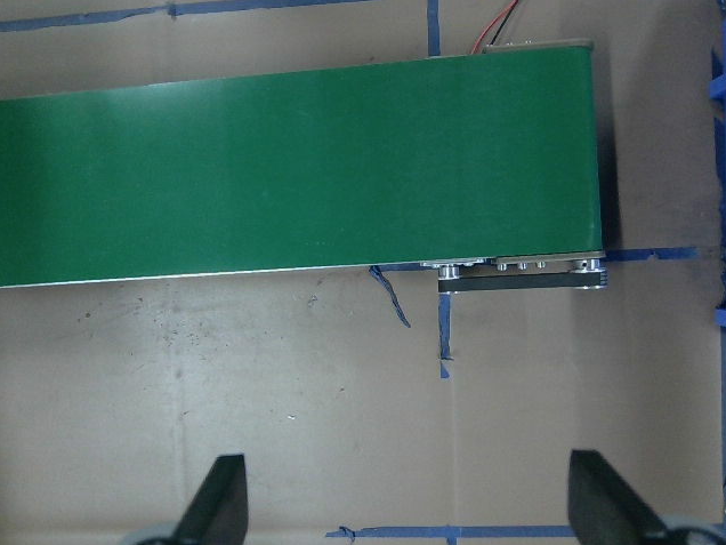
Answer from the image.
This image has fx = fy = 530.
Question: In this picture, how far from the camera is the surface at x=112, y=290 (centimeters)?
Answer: 49.1 centimeters.

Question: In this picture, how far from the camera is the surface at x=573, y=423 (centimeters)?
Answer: 46.0 centimeters.

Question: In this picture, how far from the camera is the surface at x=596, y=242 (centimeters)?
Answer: 38.4 centimeters.

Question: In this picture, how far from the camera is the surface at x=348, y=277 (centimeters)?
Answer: 47.4 centimeters.

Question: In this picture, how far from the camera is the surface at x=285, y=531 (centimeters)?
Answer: 48.3 centimeters.

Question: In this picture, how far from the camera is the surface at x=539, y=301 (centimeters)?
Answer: 46.1 centimeters.

